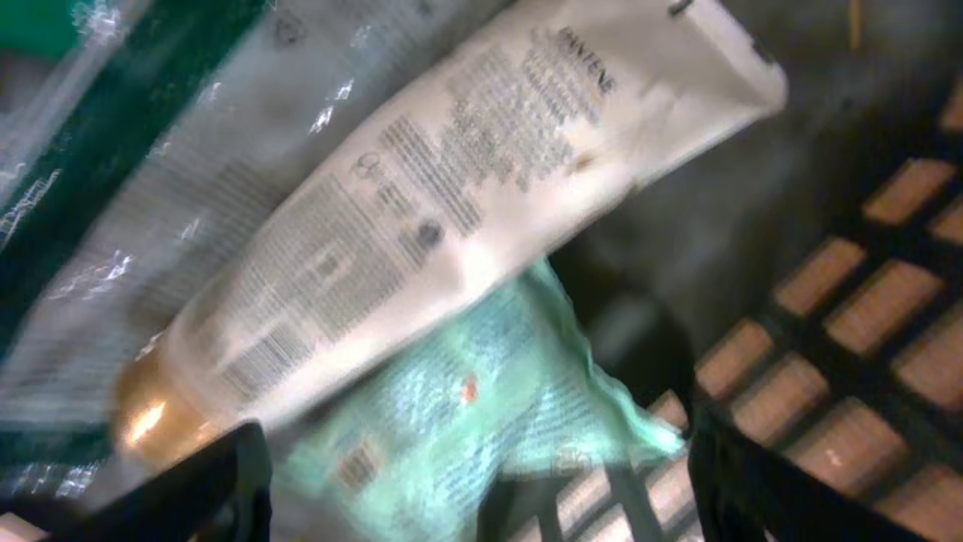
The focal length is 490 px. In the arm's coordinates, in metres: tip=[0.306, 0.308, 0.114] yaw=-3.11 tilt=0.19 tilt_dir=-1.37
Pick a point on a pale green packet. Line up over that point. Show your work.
Pale green packet: pixel (492, 404)
Spot straight below the gripper: (487, 315)
Error right in the picture ≈ 0.002 m
Error up in the picture ≈ -0.028 m
Picture right, in the arm's axes = (cos(yaw), sin(yaw)) = (cos(-3.11), sin(-3.11)) = (-1.000, -0.032)
Picture up, in the arm's axes = (-sin(yaw), cos(yaw)) = (0.032, -1.000)
Move = error right × picture right + error up × picture up = 0.002 × (-1.000, -0.032) + (-0.028) × (0.032, -1.000) = (-0.003, 0.028) m
Goal = tip + move = (0.306, 0.308) + (-0.003, 0.028) = (0.303, 0.336) m
Distance to move = √((-0.003)² + 0.028²) = 0.028 m
Lined up already (within 0.02 m)? 0.028 ≥ 0.02, so no
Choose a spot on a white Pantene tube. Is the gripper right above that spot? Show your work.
White Pantene tube: pixel (596, 88)
Spot straight below the gripper: (487, 315)
Error right in the picture ≈ 0.029 m
Error up in the picture ≈ 0.072 m
Picture right, in the arm's axes = (cos(yaw), sin(yaw)) = (cos(-3.11), sin(-3.11)) = (-1.000, -0.032)
Picture up, in the arm's axes = (-sin(yaw), cos(yaw)) = (0.032, -1.000)
Move = error right × picture right + error up × picture up = 0.029 × (-1.000, -0.032) + 0.072 × (0.032, -1.000) = (-0.027, -0.073) m
Goal = tip + move = (0.306, 0.308) + (-0.027, -0.073) = (0.279, 0.235) m
Distance to move = √((-0.027)² + (-0.073)²) = 0.078 m
Lined up (within 0.02 m)? 0.078 ≥ 0.02, so no
